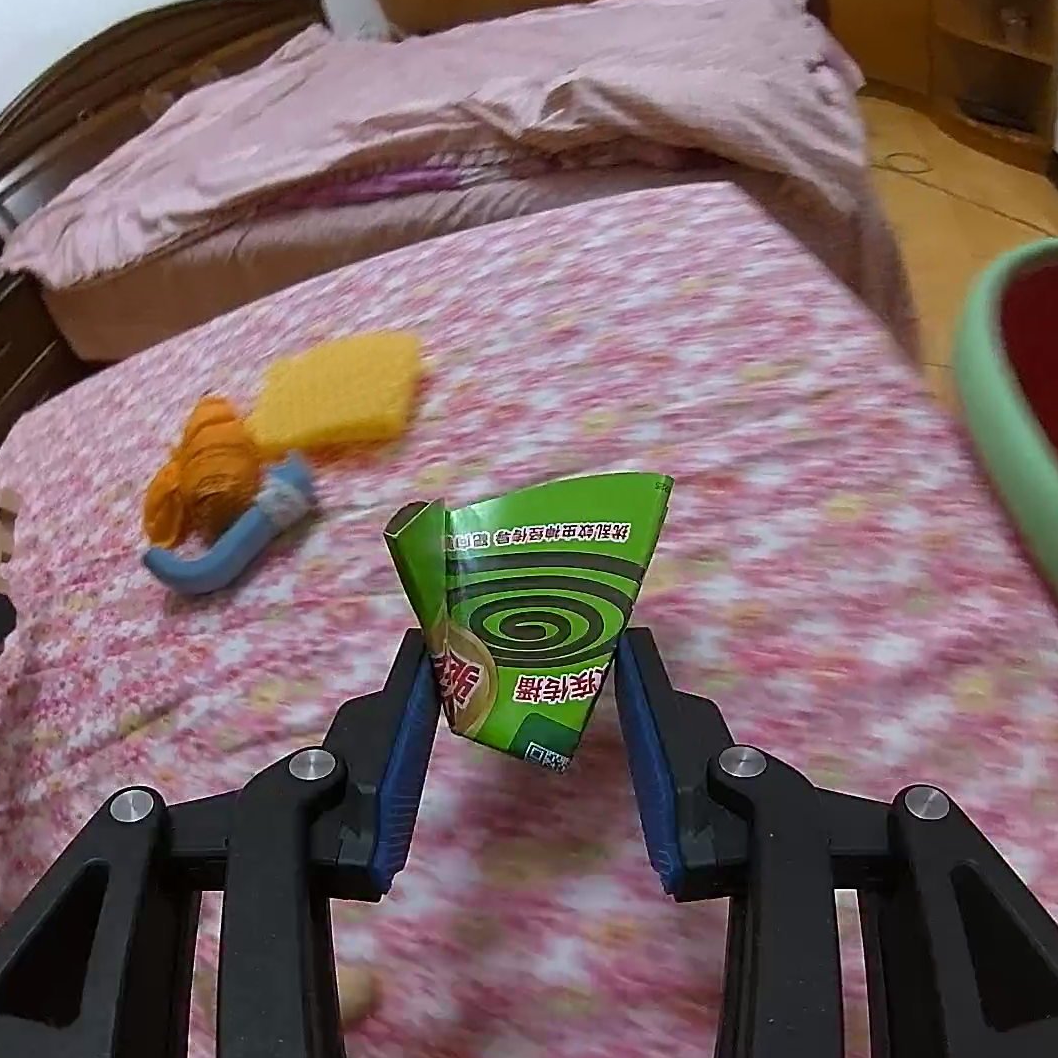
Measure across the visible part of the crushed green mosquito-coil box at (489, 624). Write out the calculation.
Actual size ≈ 5.1 cm
Edge pixels: (452, 730), (540, 484)
Size in pixels = √((540 - 452)² + (730 - 484)²) = 261 px
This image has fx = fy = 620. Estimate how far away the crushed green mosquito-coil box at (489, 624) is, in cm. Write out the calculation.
Depth = focal length × actual size / size in pixels = 620 × 5.1 / 261 = 12.1 cm
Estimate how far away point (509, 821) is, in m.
0.133
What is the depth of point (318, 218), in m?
0.809
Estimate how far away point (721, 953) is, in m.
0.101
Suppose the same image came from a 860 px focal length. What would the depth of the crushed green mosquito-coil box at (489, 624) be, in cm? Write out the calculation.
Depth = focal length × actual size / size in pixels = 860 × 5.1 / 261 = 16.8 cm
